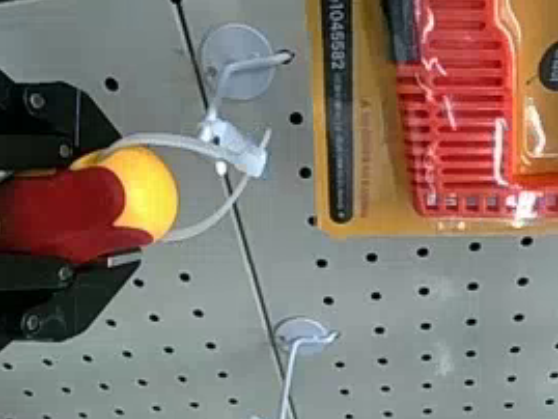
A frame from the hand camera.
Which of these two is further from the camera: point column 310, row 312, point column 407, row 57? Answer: point column 310, row 312
